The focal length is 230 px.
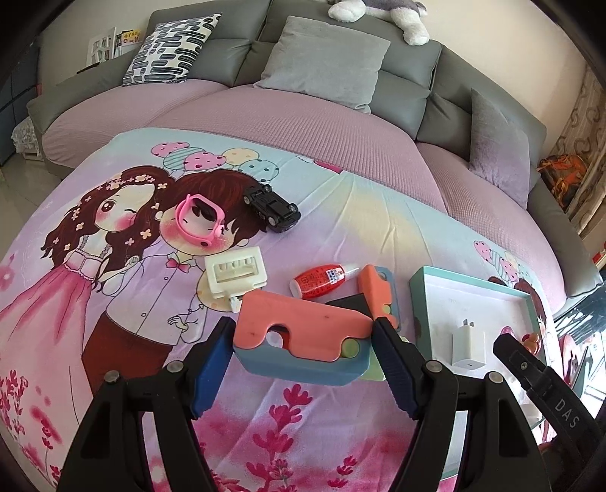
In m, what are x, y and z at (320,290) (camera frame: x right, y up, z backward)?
(0.017, -0.027, -0.210)

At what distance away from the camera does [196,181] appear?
0.266 meters

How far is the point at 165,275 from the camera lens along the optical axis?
195 mm

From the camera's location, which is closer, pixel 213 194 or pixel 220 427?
pixel 220 427

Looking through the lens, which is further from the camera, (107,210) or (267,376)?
(107,210)

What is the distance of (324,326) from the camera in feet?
0.348

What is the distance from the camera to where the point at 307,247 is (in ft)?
0.820

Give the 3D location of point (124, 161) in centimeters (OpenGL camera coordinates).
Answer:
(-28.2, 15.8, -26.3)

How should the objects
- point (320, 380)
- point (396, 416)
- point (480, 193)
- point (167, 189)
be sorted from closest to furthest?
1. point (320, 380)
2. point (396, 416)
3. point (167, 189)
4. point (480, 193)

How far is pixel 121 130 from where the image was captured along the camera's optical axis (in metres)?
0.412

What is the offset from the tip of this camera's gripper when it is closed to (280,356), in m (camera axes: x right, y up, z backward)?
(-0.009, -0.008, 0.033)

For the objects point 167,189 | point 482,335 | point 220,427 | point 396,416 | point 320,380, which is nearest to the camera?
point 320,380

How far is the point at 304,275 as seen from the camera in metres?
0.210

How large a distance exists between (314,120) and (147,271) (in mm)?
495

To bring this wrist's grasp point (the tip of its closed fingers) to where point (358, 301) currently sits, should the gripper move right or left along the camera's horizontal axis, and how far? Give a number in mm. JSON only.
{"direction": "right", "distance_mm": 50}

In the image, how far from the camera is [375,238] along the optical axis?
28.2 cm

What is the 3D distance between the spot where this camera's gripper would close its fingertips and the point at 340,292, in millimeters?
105

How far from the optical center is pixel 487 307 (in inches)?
10.10

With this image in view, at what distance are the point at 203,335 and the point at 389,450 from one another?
19.1 centimetres

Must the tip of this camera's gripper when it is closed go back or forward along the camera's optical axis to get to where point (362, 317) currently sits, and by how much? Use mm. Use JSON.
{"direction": "back", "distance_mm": 19}

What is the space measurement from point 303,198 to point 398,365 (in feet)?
0.816

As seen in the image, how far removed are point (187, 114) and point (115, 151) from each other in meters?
0.223

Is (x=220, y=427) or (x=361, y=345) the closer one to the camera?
(x=361, y=345)

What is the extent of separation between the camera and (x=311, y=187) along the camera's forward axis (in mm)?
311

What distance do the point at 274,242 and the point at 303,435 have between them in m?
0.187

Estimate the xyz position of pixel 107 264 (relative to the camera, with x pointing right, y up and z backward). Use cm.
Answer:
(-20.2, -0.4, -17.9)

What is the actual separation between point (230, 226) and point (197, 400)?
0.206m
